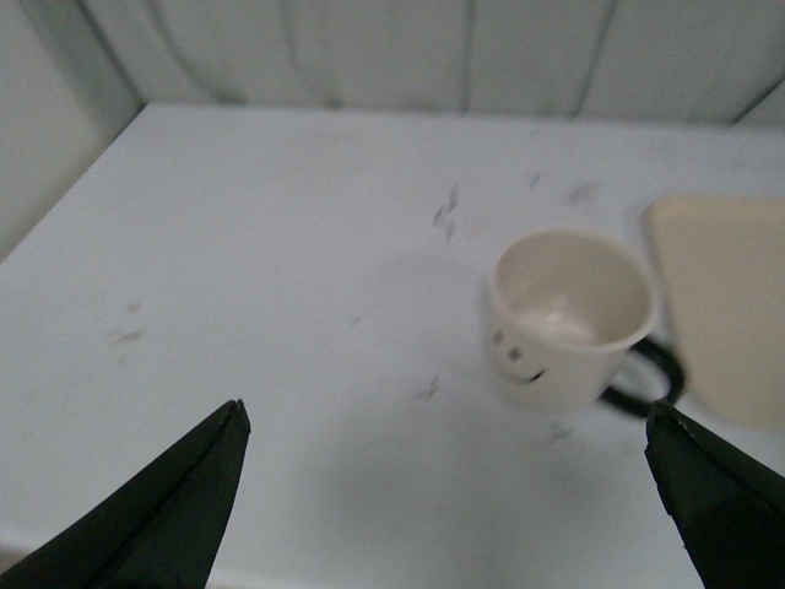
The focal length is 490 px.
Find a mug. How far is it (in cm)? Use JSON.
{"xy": [573, 301], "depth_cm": 35.4}
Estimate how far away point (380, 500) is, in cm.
29.0
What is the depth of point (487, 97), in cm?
52.7
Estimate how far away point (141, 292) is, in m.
0.414
